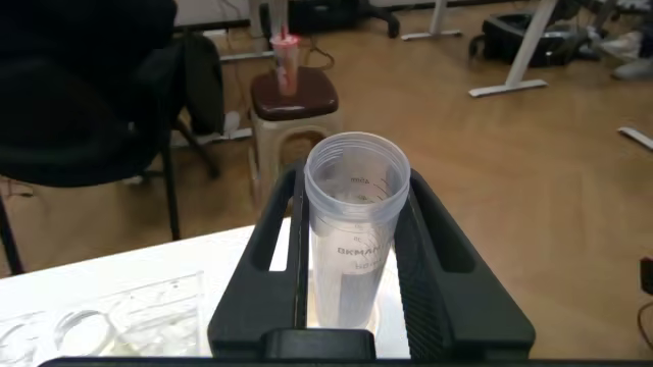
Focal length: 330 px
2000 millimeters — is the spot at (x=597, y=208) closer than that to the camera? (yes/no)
Yes.
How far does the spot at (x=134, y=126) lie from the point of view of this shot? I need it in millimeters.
824 millimeters.
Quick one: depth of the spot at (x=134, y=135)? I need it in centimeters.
82.7 centimeters.
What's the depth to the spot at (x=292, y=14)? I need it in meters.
2.578 meters.
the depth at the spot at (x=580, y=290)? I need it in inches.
44.0 inches.
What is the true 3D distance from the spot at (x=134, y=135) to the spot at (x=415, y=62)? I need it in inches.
79.9 inches.
